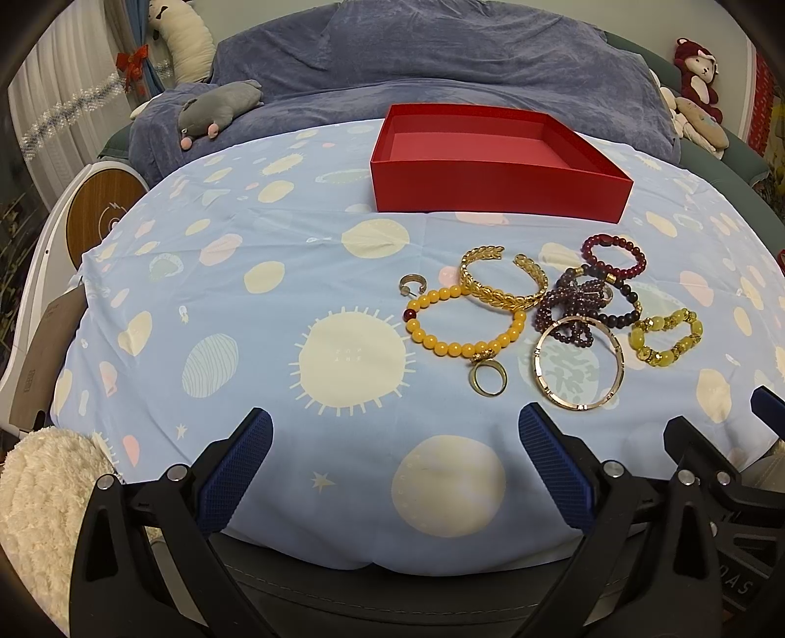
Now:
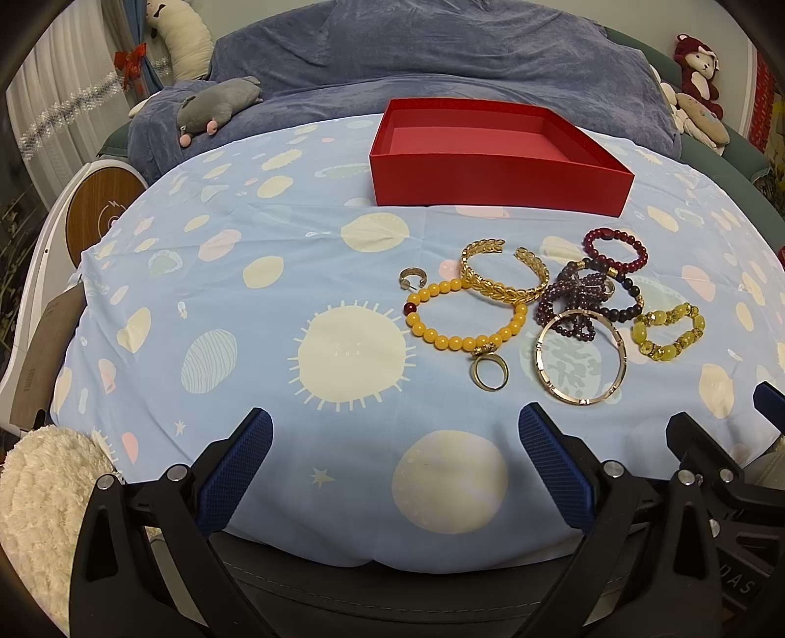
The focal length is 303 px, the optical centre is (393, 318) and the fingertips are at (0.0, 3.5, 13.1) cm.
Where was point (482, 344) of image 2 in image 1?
[481, 350]
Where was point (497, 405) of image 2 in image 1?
[495, 411]
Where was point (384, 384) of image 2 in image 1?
[384, 390]
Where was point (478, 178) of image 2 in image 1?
[477, 186]
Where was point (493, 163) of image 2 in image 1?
[493, 169]
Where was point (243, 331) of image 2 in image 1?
[244, 336]
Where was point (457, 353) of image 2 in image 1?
[456, 359]
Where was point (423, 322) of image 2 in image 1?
[422, 329]
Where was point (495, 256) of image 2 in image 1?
[494, 263]
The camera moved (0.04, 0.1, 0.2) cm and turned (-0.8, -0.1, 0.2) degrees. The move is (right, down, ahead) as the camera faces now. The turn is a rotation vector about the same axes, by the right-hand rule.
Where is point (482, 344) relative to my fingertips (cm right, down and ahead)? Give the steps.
Same point in image 1: (481, 350)
Lens distortion: small
Without the rotation = (481, 350) rotated by (0.8, 0.1, -0.2) degrees = (482, 345)
Disparity in y = 345 - 344 = 1 px, too small to triangulate
Estimated depth ≈ 15.5 cm
Right of the camera ≈ 4.7 cm
Down from the camera ≈ 1.3 cm
From the fingertips = (right, down, depth) - fingertips = (4.7, 1.3, 15.5) - (0.0, 3.5, 13.1) = (4.7, -2.2, 2.4) cm
Would the fingertips close on that exact spot? no
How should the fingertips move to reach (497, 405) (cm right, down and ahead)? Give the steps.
Same point in image 1: (495, 411)
Lens distortion: small
Without the rotation = (495, 411) rotated by (0.8, 0.1, -0.2) degrees = (495, 406)
Disparity in x = 495 - 497 = -2 px, too small to triangulate
Estimated depth ≈ 13.6 cm
Right of the camera ≈ 5.0 cm
Down from the camera ≈ 4.2 cm
From the fingertips = (right, down, depth) - fingertips = (5.0, 4.2, 13.6) - (0.0, 3.5, 13.1) = (5.0, 0.7, 0.5) cm
Would the fingertips close on that exact spot? no
